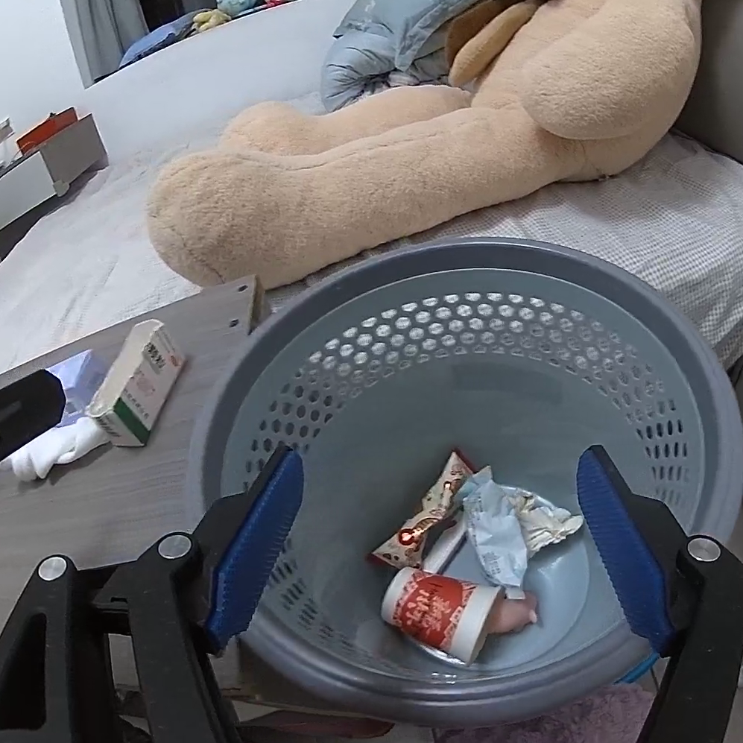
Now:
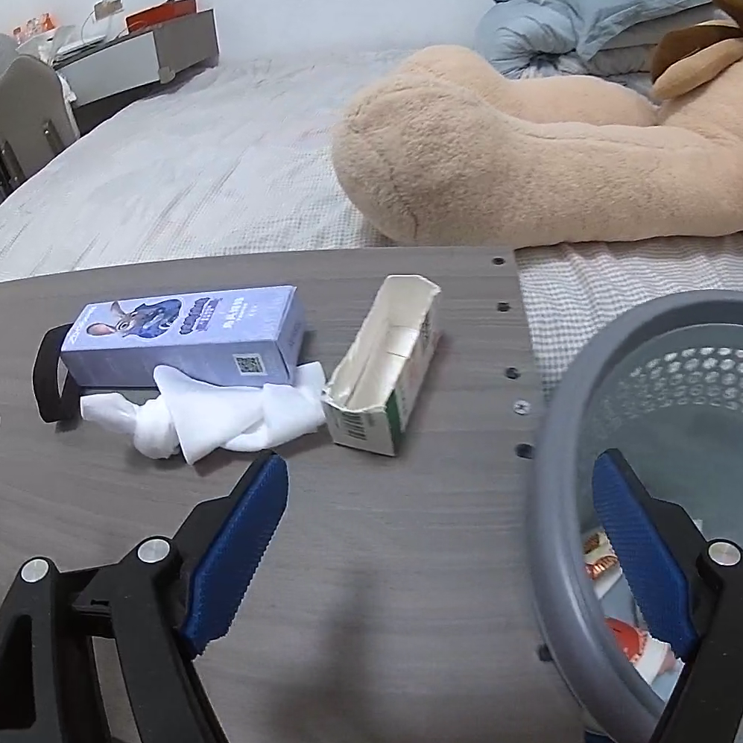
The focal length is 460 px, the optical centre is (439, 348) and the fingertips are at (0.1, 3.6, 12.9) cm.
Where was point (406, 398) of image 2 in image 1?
[142, 404]
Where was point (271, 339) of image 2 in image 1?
[72, 386]
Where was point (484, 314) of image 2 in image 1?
[219, 333]
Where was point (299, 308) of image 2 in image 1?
[101, 363]
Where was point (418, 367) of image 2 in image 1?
[152, 381]
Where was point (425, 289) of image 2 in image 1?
[151, 327]
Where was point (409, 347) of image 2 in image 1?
[134, 369]
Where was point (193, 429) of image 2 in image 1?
[38, 455]
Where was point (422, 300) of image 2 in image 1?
[148, 335]
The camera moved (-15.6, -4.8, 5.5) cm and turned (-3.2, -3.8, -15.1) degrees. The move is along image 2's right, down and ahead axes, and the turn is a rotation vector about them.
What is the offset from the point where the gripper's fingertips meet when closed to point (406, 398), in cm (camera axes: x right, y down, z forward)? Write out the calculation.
Match in image 1: (142, 404)
Lens distortion: too large to triangulate
Estimated depth: about 19.9 cm
Right of the camera = (x - centre x) * depth / focal length = (406 - 439) * 19.9 / 460 = -1.4 cm
Down from the camera = (y - centre y) * depth / focal length = (398 - 348) * 19.9 / 460 = 2.2 cm
Offset = (right, down, depth) - fingertips = (-1.4, 2.2, 19.9) - (0.1, 3.6, 12.9) = (-1.5, -1.4, 7.0) cm
If I closed now, would that point be between the fingertips? no
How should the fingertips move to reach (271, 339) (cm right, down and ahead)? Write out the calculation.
Match in image 1: (72, 386)
Lens distortion: too large to triangulate
Estimated depth: about 20.1 cm
Right of the camera: about -7.7 cm
Down from the camera: about -0.4 cm
Offset = (right, down, depth) - fingertips = (-7.7, -0.4, 20.1) - (0.1, 3.6, 12.9) = (-7.8, -4.0, 7.2) cm
If I closed now, would that point be between the fingertips? no
